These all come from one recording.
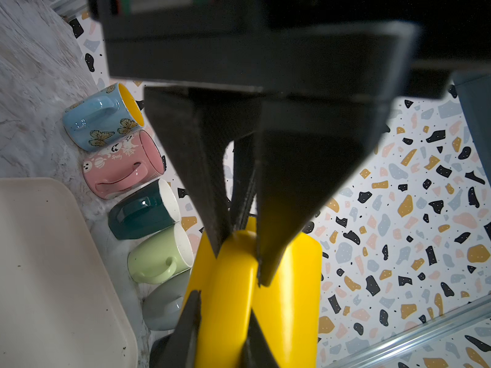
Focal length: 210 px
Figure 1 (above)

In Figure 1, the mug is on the left.
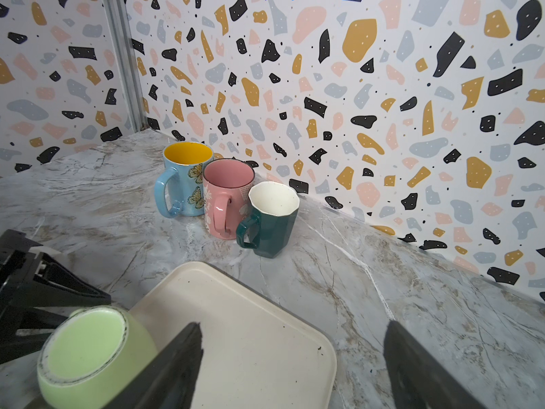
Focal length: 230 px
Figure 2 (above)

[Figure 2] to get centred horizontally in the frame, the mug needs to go right.
